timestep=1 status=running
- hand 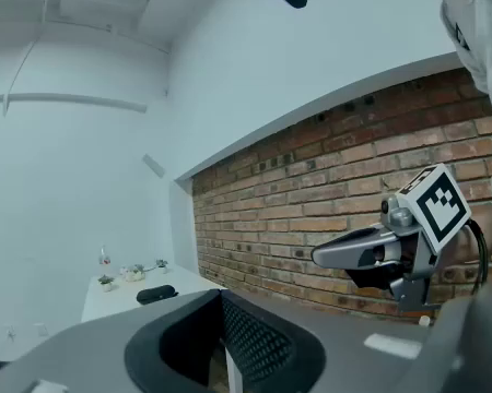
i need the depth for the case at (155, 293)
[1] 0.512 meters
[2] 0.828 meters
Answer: [1]
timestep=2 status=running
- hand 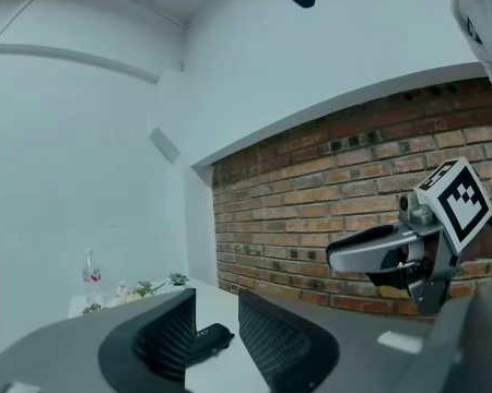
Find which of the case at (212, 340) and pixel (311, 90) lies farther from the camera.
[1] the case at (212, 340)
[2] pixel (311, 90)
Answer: [2]
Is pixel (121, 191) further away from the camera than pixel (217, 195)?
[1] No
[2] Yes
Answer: [1]
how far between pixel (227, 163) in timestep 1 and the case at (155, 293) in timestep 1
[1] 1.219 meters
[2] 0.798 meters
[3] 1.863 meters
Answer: [2]
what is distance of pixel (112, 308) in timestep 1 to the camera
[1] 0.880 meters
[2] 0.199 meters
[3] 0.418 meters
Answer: [3]
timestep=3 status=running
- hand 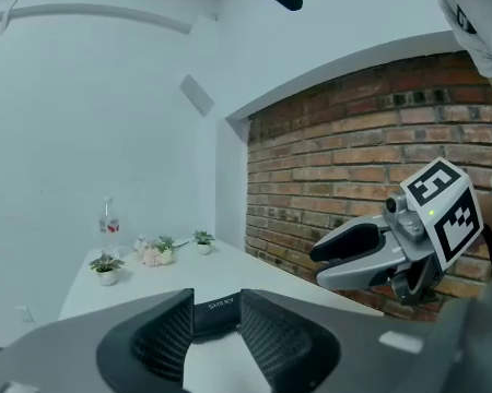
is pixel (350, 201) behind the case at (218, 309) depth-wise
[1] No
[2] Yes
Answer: [2]
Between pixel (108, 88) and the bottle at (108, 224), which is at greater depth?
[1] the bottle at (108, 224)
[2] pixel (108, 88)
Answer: [2]
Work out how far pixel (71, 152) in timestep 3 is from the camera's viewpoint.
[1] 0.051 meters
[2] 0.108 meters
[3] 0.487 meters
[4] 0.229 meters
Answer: [3]
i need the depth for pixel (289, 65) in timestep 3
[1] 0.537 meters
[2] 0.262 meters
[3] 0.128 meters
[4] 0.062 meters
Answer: [1]
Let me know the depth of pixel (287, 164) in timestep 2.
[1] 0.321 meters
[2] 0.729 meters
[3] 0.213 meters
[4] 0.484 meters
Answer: [2]
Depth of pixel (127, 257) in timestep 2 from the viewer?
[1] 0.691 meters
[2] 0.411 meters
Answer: [1]
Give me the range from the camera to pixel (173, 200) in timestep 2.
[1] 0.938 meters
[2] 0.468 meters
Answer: [1]
